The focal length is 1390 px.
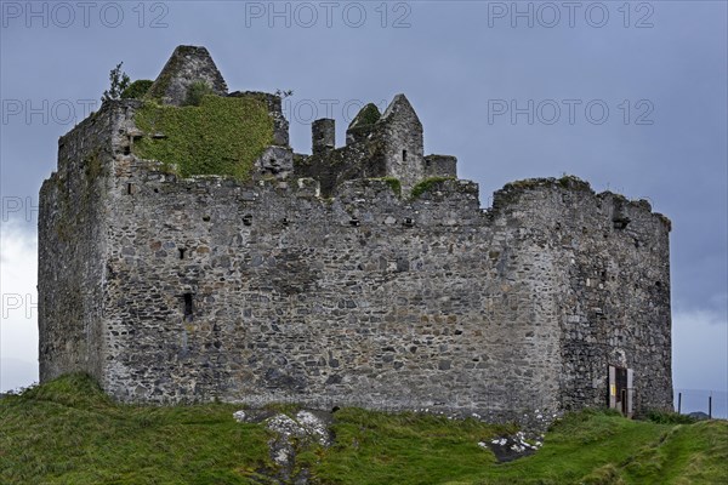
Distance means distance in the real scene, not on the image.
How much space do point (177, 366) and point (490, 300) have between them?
9174 mm

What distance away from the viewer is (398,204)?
40.4 metres

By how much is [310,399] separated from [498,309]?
6013 millimetres

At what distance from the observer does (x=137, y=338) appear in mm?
39375

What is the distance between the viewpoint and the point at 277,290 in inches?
1569

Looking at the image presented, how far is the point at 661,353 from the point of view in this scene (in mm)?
45219

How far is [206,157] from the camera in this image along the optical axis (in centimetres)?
4169

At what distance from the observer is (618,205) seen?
43500 mm

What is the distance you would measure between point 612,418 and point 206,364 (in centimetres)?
1170

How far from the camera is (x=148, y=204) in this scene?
40000 millimetres

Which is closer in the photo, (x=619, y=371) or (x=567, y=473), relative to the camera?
(x=567, y=473)

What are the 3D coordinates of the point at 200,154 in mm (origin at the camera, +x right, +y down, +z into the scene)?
(-4911, -2647, 41688)

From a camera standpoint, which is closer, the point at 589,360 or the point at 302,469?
the point at 302,469

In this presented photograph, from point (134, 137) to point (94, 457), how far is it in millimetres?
10315

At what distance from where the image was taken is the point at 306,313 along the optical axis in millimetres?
39750

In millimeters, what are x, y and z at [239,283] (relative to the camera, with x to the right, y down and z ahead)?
(-3566, 1165, 39719)

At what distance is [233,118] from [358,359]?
8.66 metres

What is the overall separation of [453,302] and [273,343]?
17.4 feet

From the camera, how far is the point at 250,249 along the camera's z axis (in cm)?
3991

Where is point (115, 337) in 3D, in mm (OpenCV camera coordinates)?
(-7053, 2707, 39375)
